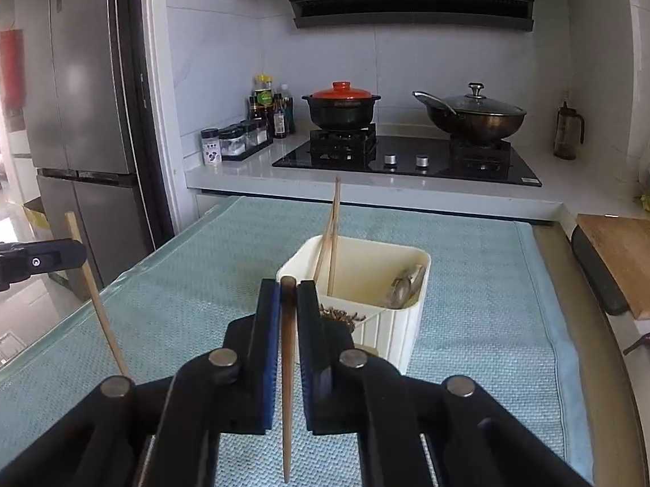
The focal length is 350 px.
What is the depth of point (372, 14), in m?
1.078
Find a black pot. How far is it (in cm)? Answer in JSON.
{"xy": [334, 115], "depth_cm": 103.0}
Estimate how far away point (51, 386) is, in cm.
34.9
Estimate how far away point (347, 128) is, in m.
1.051
